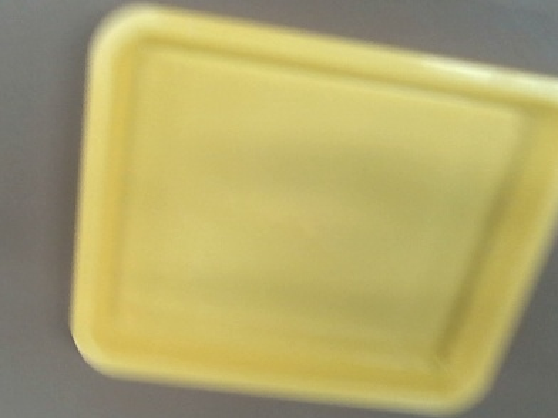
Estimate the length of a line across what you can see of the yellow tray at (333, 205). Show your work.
True size ≈ 26.9 cm
Edge pixels: (289, 397), (351, 41)
Size in pixels = √((351 − 289)² + (397 − 41)²) = 361 px
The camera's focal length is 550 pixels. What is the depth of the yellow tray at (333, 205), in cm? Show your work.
Depth = focal length × true size ÷ size in pixels = 550 × 26.9 ÷ 361 = 41.0 cm
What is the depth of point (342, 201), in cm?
40.9
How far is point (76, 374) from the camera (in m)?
0.467
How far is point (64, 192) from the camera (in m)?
0.404
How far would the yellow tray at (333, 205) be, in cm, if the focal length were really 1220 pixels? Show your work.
Depth = focal length × true size ÷ size in pixels = 1220 × 26.9 ÷ 361 = 90.9 cm
